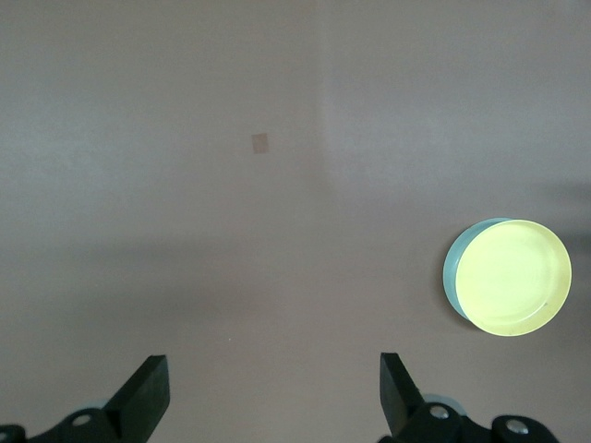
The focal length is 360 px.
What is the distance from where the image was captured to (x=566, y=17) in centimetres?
54.6

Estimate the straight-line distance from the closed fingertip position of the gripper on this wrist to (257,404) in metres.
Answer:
0.497

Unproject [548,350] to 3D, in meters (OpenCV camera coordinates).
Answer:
(0.427, 0.213, 0.605)

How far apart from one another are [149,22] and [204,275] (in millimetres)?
391

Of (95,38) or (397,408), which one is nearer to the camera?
(397,408)

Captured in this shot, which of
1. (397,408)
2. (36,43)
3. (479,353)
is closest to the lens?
(397,408)

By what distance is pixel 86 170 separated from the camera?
54.7 centimetres

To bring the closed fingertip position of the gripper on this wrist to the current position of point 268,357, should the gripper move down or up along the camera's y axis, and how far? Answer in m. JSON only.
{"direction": "down", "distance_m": 0.155}

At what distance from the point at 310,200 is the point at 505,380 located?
456mm

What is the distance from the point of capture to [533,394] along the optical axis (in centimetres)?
61.2

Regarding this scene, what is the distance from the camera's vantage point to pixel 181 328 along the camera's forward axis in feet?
1.896

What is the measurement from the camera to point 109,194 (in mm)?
552

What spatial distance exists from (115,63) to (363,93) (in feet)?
1.233

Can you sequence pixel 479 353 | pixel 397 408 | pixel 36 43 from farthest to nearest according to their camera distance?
1. pixel 479 353
2. pixel 36 43
3. pixel 397 408

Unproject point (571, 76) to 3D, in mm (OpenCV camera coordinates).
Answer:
(427, -234, 556)

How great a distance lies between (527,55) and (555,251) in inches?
12.19

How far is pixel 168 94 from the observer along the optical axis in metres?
0.539

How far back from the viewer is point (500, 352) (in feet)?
1.975

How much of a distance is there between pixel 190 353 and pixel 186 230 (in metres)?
0.202

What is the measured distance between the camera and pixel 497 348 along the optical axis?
601 mm

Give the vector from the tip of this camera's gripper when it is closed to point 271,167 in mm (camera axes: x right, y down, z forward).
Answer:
(-31, -152, 391)

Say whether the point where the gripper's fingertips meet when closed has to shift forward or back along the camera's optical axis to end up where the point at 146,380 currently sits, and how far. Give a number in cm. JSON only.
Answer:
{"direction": "back", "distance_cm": 3.6}

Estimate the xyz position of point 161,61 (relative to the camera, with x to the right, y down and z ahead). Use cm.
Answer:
(-20.6, -24.7, 53.3)

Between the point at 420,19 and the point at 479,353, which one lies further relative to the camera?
the point at 479,353

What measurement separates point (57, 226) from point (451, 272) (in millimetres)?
623

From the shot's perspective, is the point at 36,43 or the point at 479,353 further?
the point at 479,353

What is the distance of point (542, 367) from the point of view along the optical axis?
0.607m
